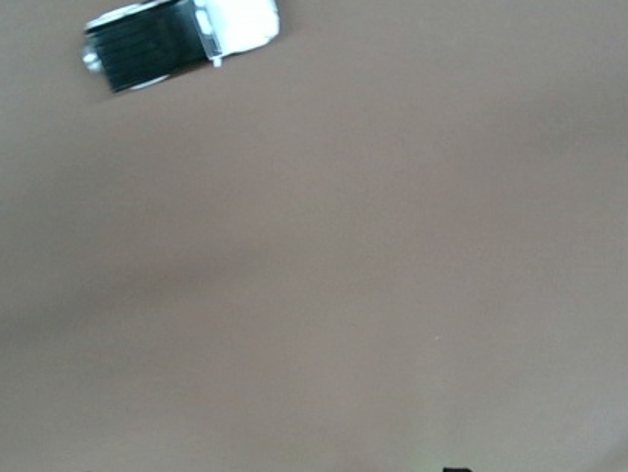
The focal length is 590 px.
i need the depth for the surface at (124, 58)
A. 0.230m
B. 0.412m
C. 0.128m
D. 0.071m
B. 0.412m

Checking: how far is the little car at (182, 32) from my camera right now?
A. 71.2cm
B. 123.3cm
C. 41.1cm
C. 41.1cm

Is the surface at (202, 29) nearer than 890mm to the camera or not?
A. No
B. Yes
B. Yes

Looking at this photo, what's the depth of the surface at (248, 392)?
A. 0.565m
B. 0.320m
A. 0.565m

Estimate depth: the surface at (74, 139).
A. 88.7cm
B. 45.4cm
B. 45.4cm

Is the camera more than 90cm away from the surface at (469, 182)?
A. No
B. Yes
A. No

